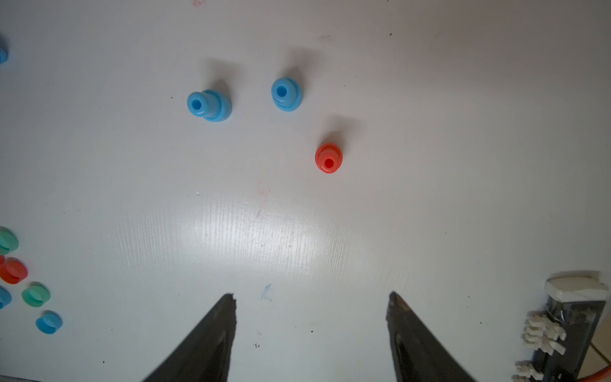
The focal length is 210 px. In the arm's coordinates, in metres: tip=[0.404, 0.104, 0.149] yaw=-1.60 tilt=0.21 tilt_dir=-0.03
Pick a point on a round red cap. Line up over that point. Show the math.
Round red cap: pixel (329, 157)
Spot straight below the gripper: (311, 202)
Error right in the picture ~ 0.015 m
Error up in the picture ~ 0.050 m
Picture right, in the arm's axes = (cos(yaw), sin(yaw)) = (cos(-1.60), sin(-1.60)) = (-0.029, -1.000)
Picture up, in the arm's axes = (-sin(yaw), cos(yaw)) = (1.000, -0.029)
Move = error right * picture right + error up * picture up = 0.015 * (-0.029, -1.000) + 0.050 * (1.000, -0.029) = (0.050, -0.016) m
New position = tip + move = (0.404, 0.104) + (0.050, -0.016) = (0.454, 0.088) m
Length of the move = sqrt(0.050**2 + (-0.016)**2) = 0.052 m
Lined up already (within 0.02 m)? 0.052 >= 0.02, so no
